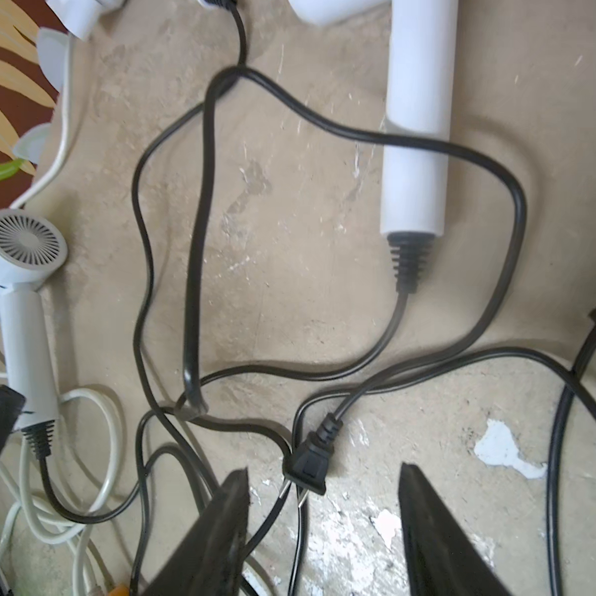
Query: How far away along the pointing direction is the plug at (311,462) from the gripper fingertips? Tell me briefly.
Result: The plug at (311,462): 2.8 inches.
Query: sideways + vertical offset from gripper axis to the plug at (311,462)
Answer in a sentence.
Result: It's 0.3 inches left and 3.2 inches down in the gripper's frame.
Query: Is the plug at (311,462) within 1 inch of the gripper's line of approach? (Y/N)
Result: N
